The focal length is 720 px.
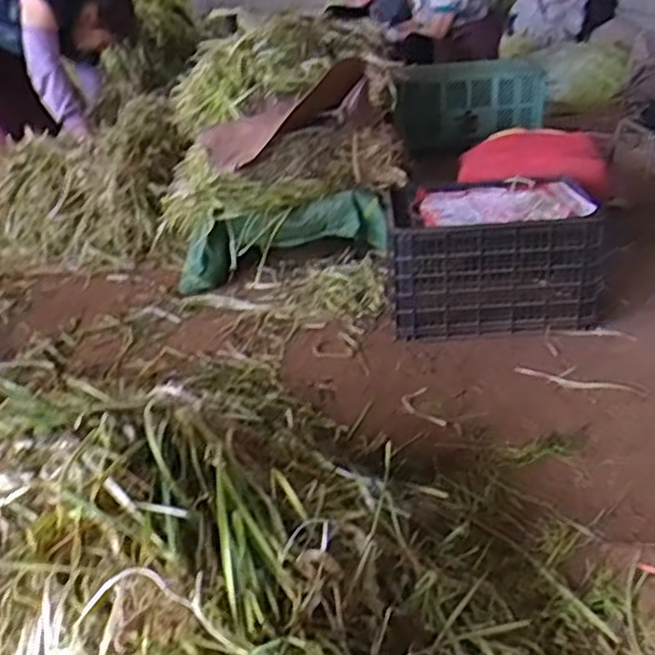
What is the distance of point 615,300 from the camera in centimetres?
177.2

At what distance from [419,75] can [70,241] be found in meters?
1.40

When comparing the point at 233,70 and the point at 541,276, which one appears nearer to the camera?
the point at 541,276

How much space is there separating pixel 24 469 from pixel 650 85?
247.2 cm

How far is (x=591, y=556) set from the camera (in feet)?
3.46

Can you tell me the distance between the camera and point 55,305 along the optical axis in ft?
6.44

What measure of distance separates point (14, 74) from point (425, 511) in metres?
2.01

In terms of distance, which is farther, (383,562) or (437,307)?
(437,307)

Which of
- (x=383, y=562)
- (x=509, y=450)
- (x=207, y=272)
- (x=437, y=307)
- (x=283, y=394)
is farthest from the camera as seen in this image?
(x=207, y=272)

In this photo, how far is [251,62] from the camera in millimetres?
2389

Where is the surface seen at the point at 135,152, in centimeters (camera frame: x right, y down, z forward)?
(-56.6, -51.3, 221.6)

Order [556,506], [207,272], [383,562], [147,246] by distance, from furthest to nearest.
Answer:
[147,246], [207,272], [556,506], [383,562]

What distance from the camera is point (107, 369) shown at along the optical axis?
1.67 m

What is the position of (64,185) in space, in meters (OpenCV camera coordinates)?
(-0.782, -0.420, 2.233)

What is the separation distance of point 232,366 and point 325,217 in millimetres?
566

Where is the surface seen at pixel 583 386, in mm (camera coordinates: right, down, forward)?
(531, 123, 1470)

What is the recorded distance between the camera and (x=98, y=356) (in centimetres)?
173.2

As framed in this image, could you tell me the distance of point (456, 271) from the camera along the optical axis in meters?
1.64

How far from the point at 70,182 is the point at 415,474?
1512mm

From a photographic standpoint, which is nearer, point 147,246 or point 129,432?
point 129,432

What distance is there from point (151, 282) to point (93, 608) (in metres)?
1.35

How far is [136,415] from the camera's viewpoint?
0.98 meters

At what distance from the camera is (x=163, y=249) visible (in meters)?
2.23
